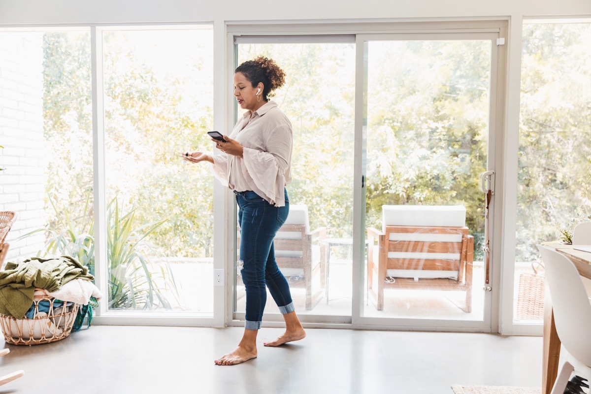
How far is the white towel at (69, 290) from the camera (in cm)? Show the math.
Opposite edges: (38, 290), (98, 300)
Real span ≈ 35.9 cm
Span in the image = √((98 - 38)² + (300 - 290)²) = 61 px
Focal length ≈ 450 px
Distance from the camera = focal length · real span / span in the image = 450 · 35.9 / 61 = 264.8 cm
